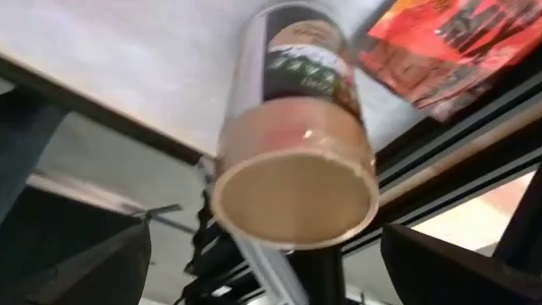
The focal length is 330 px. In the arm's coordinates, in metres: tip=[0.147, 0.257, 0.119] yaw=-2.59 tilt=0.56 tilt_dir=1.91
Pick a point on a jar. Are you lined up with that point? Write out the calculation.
Jar: pixel (297, 134)
Spot straight below the gripper: (276, 185)
Offset right in the picture ≈ 0.004 m
Offset up in the picture ≈ 0.024 m
Picture right, in the arm's axes = (cos(yaw), sin(yaw)) = (cos(-2.59), sin(-2.59)) = (-0.852, -0.524)
Picture up, in the arm's axes = (-sin(yaw), cos(yaw)) = (0.524, -0.852)
Move = offset right × picture right + offset up × picture up = 0.004 × (-0.852, -0.524) + 0.024 × (0.524, -0.852) = (0.009, -0.023) m
Goal = tip + move = (0.147, 0.257) + (0.009, -0.023) = (0.156, 0.234) m
Distance to move = √(0.009² + (-0.023)²) = 0.025 m
Lined up (within 0.02 m)? 0.025 ≥ 0.02, so no
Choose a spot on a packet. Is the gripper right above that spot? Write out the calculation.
Packet: pixel (451, 40)
Spot straight below the gripper: (276, 185)
Offset right in the picture ≈ 0.085 m
Offset up in the picture ≈ 0.007 m
Picture right, in the arm's axes = (cos(yaw), sin(yaw)) = (cos(-2.59), sin(-2.59)) = (-0.852, -0.524)
Picture up, in the arm's axes = (-sin(yaw), cos(yaw)) = (0.524, -0.852)
Move = offset right × picture right + offset up × picture up = 0.085 × (-0.852, -0.524) + 0.007 × (0.524, -0.852) = (-0.069, -0.051) m
Goal = tip + move = (0.147, 0.257) + (-0.069, -0.051) = (0.078, 0.206) m
Distance to move = √((-0.069)² + (-0.051)²) = 0.086 m
Lined up (within 0.02 m)? 0.086 ≥ 0.02, so no
